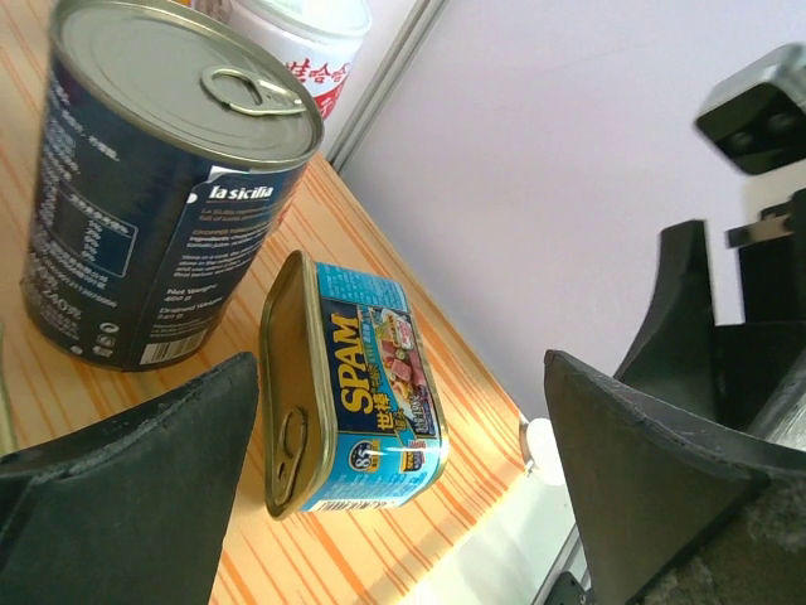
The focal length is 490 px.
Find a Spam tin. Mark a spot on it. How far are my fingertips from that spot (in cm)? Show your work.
Where the fingertips would meet: at (399, 364), depth ~ 14.9 cm
Spam tin: at (357, 431), depth ~ 15.7 cm
Forward = object depth - fingertip depth = 15.7 - 14.9 = 0.8 cm
Right of the fingertips ~ -1.4 cm
Down from the fingertips ~ 2.3 cm
Distance = sqrt(forward**2 + right**2 + down**2) = sqrt(0.8**2 + (-1.4)**2 + 2.3**2) = 2.8 cm
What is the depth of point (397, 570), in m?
0.18
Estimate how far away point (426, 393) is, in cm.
18.3
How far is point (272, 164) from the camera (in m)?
0.14
